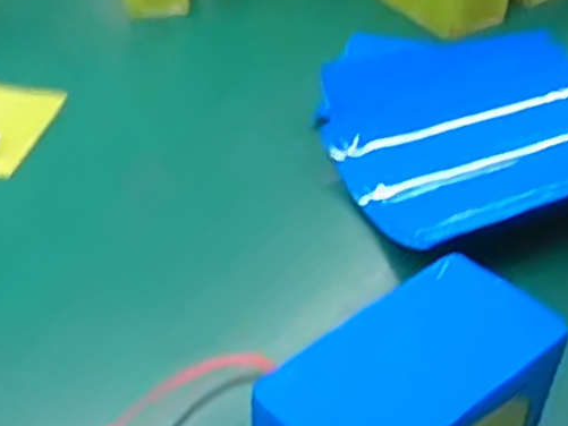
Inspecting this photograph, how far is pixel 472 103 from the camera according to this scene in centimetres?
77.3

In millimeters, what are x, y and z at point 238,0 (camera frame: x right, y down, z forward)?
(-55, -243, 996)

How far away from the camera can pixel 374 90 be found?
76.4 centimetres

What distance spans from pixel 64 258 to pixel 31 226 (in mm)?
45

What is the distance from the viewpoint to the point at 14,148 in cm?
77.6

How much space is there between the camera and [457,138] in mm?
734

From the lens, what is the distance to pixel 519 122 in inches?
29.59

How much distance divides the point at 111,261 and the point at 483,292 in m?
0.447

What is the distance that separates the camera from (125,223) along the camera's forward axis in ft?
2.576

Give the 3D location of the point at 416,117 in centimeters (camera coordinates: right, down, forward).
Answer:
(11.1, -8.1, 76.0)

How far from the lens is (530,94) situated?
783mm

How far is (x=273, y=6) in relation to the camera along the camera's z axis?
98.0cm

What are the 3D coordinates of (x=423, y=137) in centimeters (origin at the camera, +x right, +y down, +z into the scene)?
(11.2, -6.1, 73.0)

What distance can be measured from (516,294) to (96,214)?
1.488 feet

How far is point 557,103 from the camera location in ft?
2.526
